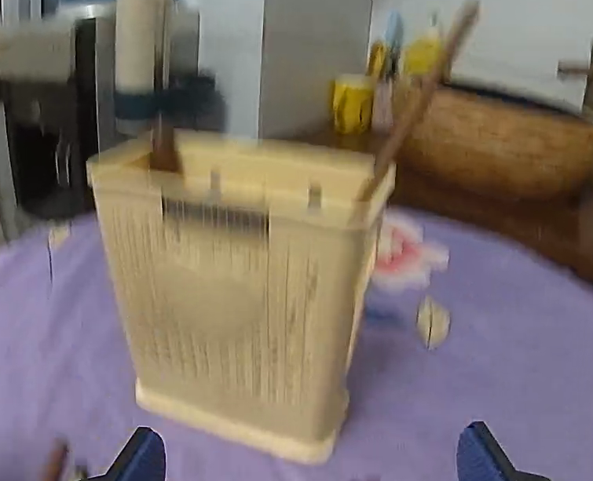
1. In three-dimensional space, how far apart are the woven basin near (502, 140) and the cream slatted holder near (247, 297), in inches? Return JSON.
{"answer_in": 20.7}
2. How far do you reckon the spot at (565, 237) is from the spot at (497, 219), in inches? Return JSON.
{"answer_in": 3.9}
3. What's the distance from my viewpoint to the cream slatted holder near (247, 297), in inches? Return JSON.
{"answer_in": 8.6}
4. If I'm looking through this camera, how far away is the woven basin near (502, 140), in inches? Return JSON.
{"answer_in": 24.1}
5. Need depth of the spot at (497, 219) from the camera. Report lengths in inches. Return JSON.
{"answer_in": 24.2}
